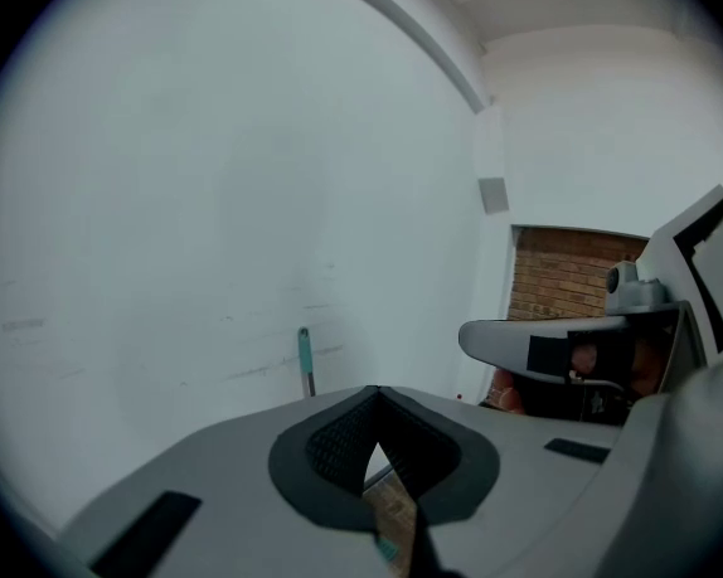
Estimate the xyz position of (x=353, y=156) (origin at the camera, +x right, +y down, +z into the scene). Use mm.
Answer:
(-22, -309, 395)

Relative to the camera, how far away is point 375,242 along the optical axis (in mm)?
483

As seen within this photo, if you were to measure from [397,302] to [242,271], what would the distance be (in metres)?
0.423

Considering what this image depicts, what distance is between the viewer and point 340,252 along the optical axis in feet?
1.389

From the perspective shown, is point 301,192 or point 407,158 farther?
point 407,158

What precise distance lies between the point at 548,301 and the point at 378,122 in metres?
1.269

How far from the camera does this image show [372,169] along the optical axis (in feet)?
1.428

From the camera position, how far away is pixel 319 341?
421mm

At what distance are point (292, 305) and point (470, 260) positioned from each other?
89.3cm

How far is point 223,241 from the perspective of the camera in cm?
27.7

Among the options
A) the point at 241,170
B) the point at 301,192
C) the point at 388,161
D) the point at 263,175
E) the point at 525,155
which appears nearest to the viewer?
the point at 241,170

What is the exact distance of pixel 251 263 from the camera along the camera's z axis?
1.027ft

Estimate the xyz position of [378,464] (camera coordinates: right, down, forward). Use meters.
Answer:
(0.069, 0.833, 0.703)

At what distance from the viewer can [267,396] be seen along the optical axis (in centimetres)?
35.6

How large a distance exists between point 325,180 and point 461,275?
2.464 feet

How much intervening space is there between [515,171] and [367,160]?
99.8 centimetres

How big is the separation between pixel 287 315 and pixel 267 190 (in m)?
0.239

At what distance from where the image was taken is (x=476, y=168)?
81.5 cm

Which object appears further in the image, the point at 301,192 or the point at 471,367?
the point at 471,367

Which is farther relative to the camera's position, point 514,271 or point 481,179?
point 514,271

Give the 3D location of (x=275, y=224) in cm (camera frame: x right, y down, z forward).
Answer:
(-15.9, -11.8, 32.7)

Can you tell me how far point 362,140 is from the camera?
1.308 ft

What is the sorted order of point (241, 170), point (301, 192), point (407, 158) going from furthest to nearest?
1. point (407, 158)
2. point (301, 192)
3. point (241, 170)
